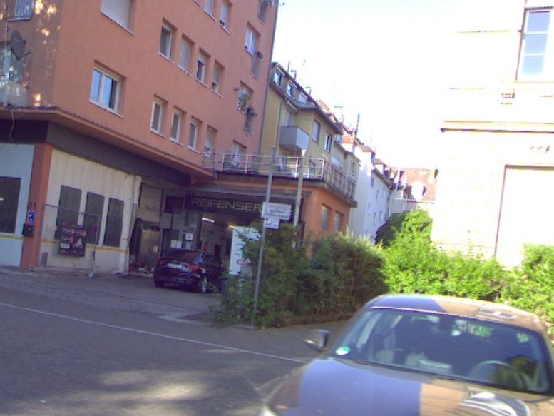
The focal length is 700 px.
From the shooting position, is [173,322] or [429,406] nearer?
[429,406]

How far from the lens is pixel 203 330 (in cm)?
1330

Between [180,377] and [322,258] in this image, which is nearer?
[180,377]

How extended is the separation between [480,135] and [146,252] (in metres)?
17.8

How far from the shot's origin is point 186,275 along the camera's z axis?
23.2 meters

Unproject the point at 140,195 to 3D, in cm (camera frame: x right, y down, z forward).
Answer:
(-606, -54, 3094)

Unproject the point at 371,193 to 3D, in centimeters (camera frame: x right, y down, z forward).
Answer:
(956, -146, 7783)

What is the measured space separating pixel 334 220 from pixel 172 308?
16988mm

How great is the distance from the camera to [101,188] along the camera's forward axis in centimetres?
2376

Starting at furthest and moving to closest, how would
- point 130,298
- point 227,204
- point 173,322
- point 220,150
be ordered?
point 220,150 → point 227,204 → point 130,298 → point 173,322

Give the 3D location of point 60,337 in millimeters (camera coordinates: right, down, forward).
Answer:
(-3184, 1830, 9981)

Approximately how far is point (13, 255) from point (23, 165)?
105 inches

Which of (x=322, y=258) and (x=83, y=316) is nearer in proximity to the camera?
(x=83, y=316)

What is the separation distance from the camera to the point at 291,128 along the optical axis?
48.4m

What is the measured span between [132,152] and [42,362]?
17.4m

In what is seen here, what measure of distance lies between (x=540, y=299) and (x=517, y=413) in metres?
8.65

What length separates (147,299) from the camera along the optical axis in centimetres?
1846

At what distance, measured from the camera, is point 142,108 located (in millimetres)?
25497

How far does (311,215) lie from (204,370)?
828 inches

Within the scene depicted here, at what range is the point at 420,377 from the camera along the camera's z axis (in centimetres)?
466

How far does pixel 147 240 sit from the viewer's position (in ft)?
101

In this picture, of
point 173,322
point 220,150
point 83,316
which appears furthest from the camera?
point 220,150

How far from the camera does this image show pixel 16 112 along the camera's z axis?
1944 cm
